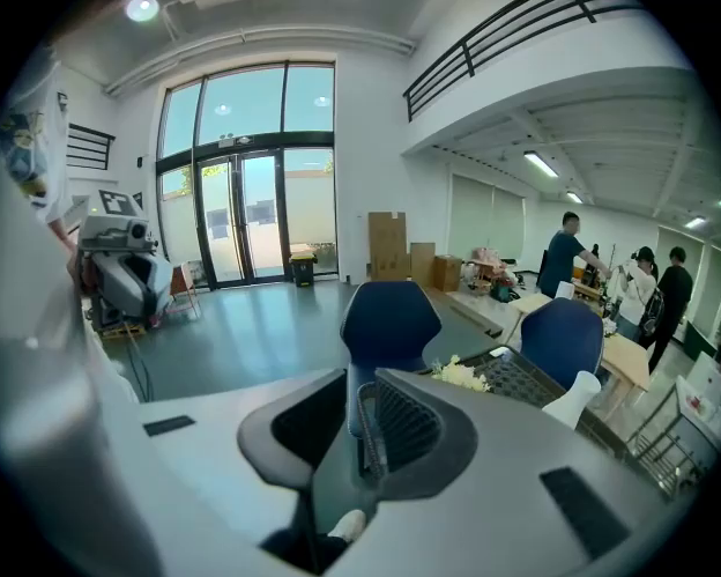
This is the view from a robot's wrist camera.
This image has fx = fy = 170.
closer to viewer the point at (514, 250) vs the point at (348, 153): the point at (348, 153)
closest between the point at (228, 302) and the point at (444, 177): the point at (228, 302)
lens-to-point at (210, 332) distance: 1.81 metres
